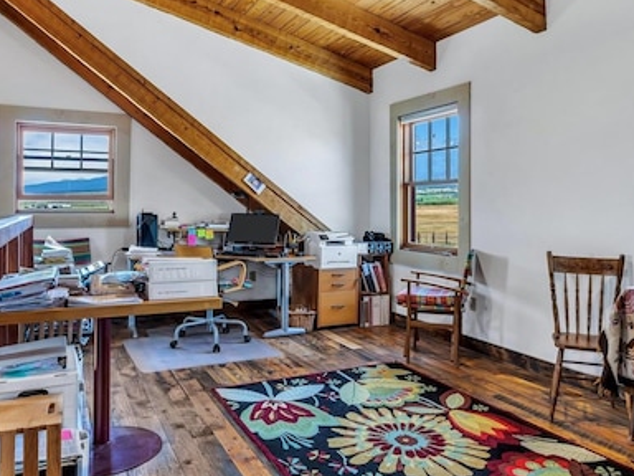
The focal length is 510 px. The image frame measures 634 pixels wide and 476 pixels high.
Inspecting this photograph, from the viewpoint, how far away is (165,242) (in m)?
5.34

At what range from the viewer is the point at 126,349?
4.36 m

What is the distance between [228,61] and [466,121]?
2.25 metres

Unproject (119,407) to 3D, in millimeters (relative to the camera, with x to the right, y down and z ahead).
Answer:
(-1181, 1005, 3102)

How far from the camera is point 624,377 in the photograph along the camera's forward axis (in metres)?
2.71

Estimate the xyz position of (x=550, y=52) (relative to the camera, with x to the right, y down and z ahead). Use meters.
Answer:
(1.67, -1.33, 3.55)

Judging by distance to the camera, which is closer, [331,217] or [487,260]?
[487,260]

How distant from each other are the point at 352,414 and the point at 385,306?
2354 mm

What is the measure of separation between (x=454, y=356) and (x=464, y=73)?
2354mm

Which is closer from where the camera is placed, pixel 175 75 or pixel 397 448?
pixel 397 448

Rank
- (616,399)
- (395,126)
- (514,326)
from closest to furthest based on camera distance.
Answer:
(616,399) < (514,326) < (395,126)

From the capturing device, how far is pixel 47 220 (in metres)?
4.97

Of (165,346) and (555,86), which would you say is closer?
(555,86)

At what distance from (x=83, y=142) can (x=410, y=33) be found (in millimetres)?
3434

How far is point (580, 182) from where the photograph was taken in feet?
11.2

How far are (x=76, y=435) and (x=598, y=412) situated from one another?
280 cm

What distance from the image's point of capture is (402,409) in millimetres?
3112

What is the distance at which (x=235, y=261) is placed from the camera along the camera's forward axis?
15.1 feet

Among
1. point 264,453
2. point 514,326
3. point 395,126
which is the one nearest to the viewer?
point 264,453

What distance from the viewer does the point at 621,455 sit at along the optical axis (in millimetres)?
2541

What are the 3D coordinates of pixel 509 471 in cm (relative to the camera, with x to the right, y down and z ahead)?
(88, 106, 240)

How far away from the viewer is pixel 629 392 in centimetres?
268

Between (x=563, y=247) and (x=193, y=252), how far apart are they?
2615 mm
